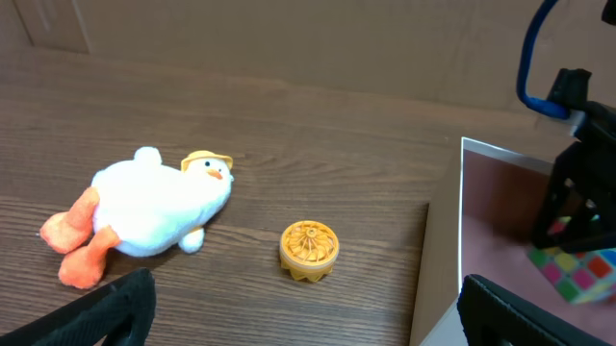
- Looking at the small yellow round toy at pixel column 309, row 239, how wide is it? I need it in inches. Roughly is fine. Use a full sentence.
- The breadth of the small yellow round toy at pixel column 309, row 239 is about 2 inches.
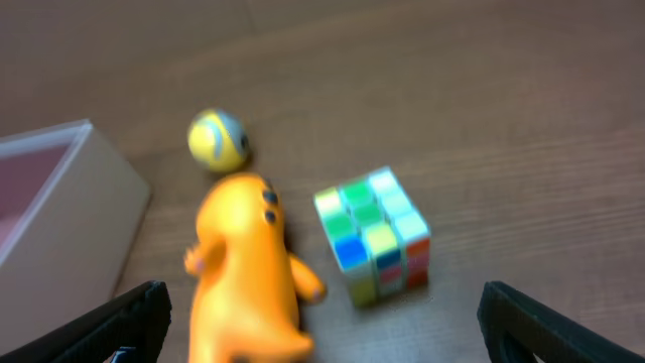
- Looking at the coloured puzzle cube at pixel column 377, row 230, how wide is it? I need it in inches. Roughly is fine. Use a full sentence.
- The breadth of the coloured puzzle cube at pixel column 377, row 230 is about 2 inches.
